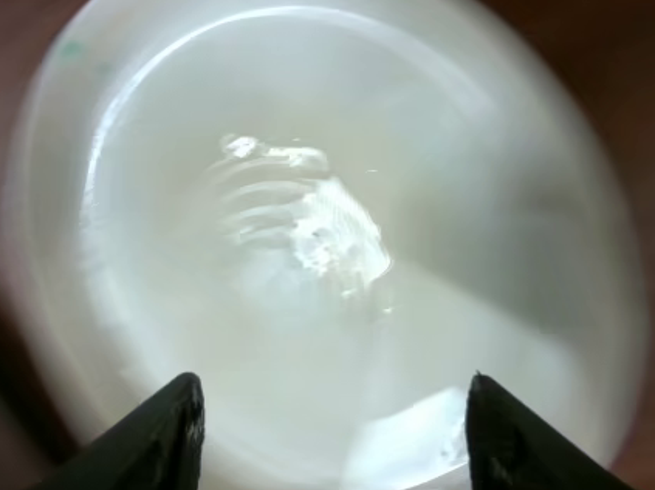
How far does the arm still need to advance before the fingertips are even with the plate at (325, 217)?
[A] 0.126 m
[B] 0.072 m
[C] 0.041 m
B
